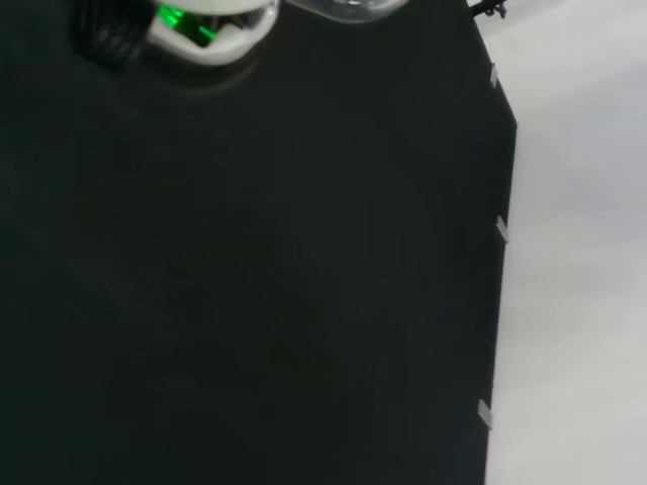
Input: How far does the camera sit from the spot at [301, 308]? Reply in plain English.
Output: From where the picture was taken, the spot at [301, 308] is about 48.7cm away.
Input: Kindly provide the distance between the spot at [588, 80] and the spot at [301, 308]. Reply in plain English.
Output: A straight line from the spot at [588, 80] to the spot at [301, 308] would be 79.9cm long.
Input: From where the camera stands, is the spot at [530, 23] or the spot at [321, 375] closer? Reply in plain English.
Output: Of the spot at [530, 23] and the spot at [321, 375], the lower depth value goes to the spot at [321, 375].
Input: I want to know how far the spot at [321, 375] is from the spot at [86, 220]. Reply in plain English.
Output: The distance of the spot at [321, 375] from the spot at [86, 220] is about 23.7cm.
